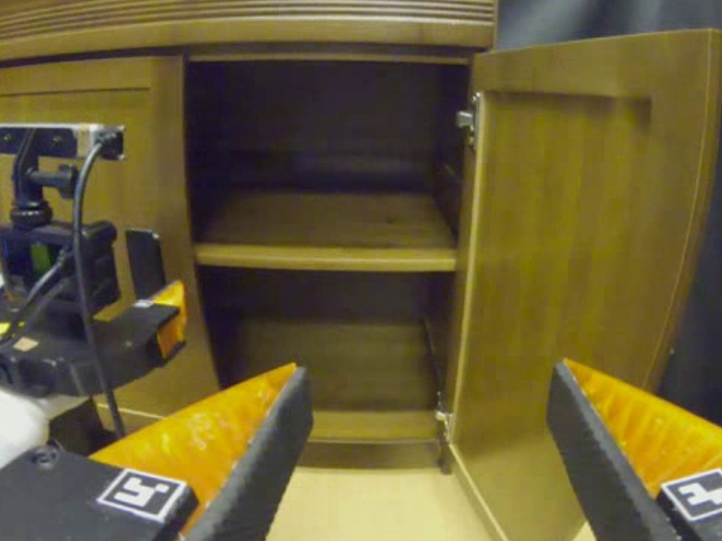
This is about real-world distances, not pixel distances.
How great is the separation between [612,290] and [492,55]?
241 millimetres

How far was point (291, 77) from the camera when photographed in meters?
0.75

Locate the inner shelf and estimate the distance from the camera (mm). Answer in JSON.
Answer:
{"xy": [326, 232], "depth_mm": 563}

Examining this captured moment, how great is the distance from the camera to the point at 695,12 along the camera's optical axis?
70.2 centimetres

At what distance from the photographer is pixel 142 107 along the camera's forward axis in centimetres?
41.2

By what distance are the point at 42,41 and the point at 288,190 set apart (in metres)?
0.45

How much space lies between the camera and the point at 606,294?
0.741 ft

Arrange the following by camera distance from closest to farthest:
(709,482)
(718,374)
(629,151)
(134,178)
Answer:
(709,482), (629,151), (134,178), (718,374)

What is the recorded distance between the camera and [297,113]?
77.5 centimetres

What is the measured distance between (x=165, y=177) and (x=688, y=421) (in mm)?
466

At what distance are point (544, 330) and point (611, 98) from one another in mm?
178

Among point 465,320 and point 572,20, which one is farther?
point 572,20

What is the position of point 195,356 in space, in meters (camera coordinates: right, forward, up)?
(-0.193, 0.535, -0.119)

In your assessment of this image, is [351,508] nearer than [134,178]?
No

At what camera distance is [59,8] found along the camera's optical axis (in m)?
0.36

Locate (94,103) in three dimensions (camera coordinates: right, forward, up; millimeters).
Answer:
(-278, 408, 174)

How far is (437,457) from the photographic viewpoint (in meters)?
0.65

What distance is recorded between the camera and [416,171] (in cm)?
82.1
